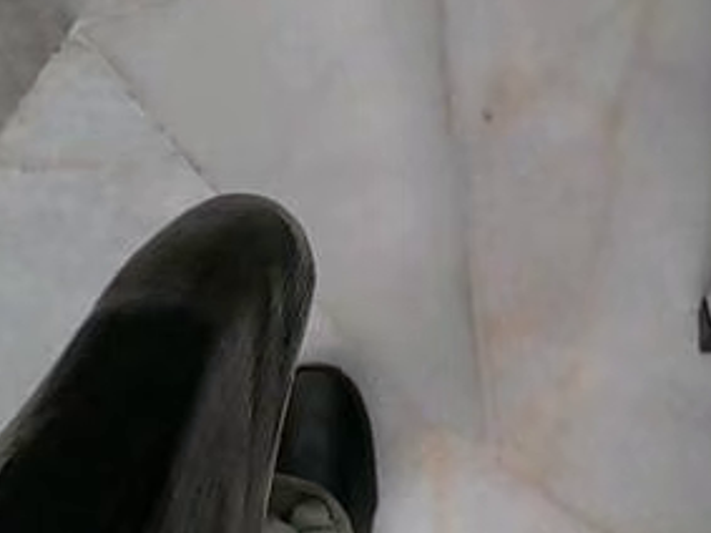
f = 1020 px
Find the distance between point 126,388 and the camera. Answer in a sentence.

Point 126,388 sits about 0.068 meters away.

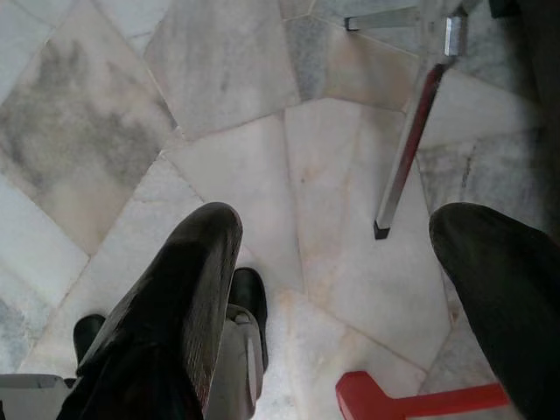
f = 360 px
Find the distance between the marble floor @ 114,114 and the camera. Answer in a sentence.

The marble floor @ 114,114 sits about 0.660 meters away.

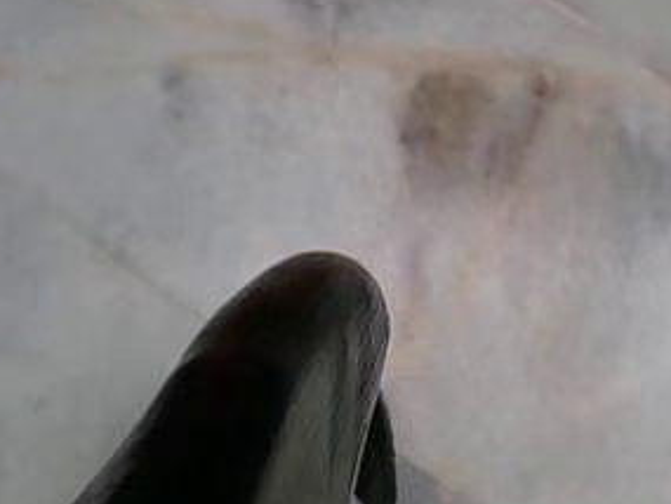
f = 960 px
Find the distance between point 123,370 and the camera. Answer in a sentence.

Point 123,370 sits about 0.667 meters away.

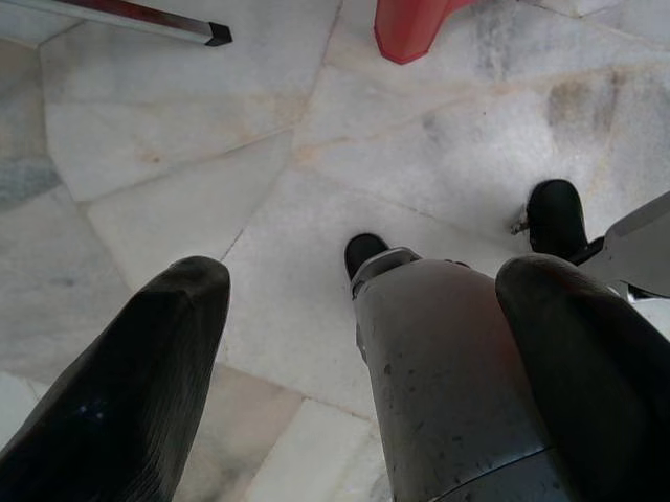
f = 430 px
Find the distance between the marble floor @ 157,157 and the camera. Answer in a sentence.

The marble floor @ 157,157 sits about 0.608 meters away.

